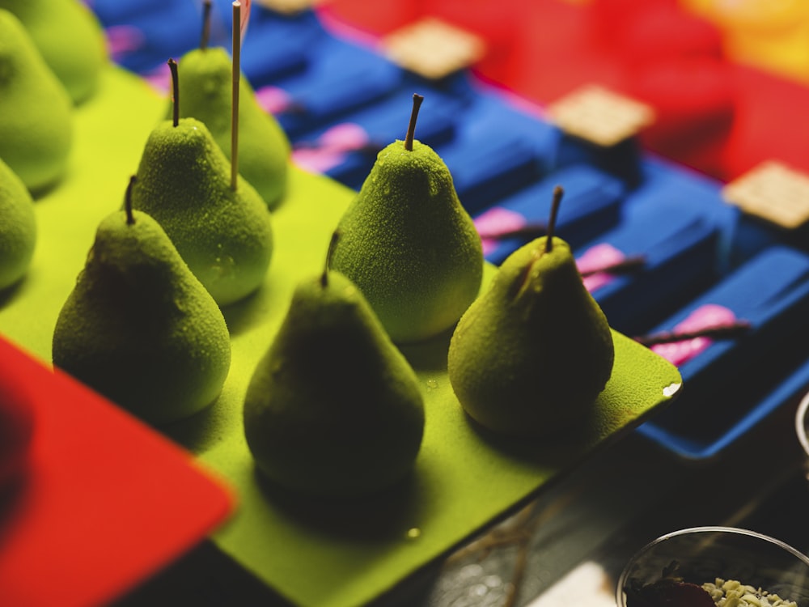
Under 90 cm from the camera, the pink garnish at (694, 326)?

yes

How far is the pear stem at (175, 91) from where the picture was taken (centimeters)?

The z-distance from the camera to the pear stem at (175, 91) is 52.1 cm.

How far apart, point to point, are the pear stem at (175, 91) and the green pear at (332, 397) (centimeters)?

The distance from the pear stem at (175, 91) to the green pear at (332, 397) is 12.3 cm.

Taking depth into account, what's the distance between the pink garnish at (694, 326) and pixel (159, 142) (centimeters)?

Measured in 3D, the distance from the pink garnish at (694, 326) to pixel (159, 142) is 24.5 cm.

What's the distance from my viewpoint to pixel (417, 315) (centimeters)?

Seen from the camera, pixel (417, 315) lies at a depth of 54.1 cm.

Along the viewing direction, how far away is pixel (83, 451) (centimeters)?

The image puts pixel (83, 451) at a depth of 44.6 cm.

